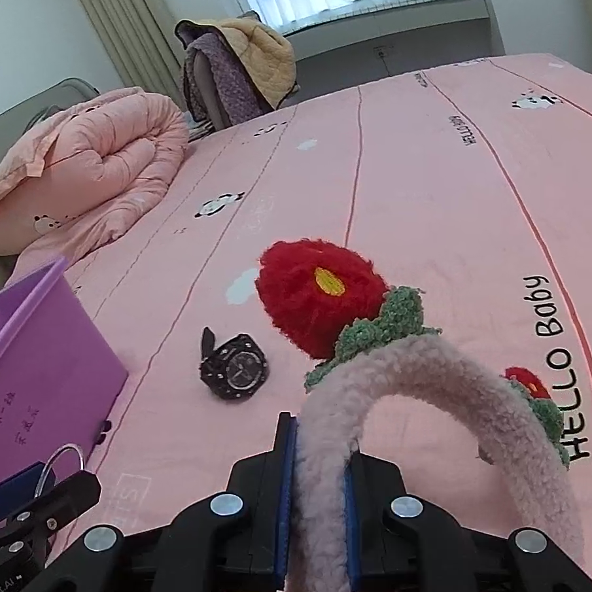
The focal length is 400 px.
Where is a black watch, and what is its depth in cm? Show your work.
Position in the image: (233, 369)
Endpoints: (231, 399), (236, 336)
Apparent size = √((236 - 231)² + (399 - 336)²) = 63 px
True size ≈ 6.3 cm
Distance = focal length × true size / apparent size = 400 × 6.3 / 63 = 40.0 cm
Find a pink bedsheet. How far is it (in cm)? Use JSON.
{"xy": [487, 183], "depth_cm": 51.9}
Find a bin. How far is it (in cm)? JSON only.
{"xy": [29, 381], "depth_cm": 35.0}
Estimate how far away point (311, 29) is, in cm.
193.2
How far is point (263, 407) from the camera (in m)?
0.382
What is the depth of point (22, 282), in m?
0.460
